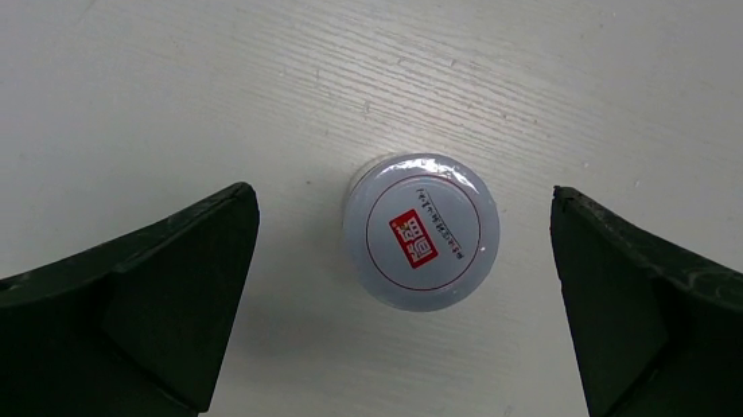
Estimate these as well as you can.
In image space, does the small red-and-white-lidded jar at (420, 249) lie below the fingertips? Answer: Yes.
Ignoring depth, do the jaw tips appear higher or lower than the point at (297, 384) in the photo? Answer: In the photo, the jaw tips appear higher than the point at (297, 384).
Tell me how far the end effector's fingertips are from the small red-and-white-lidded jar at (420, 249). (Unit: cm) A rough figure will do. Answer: Around 6 cm to the small red-and-white-lidded jar at (420, 249).
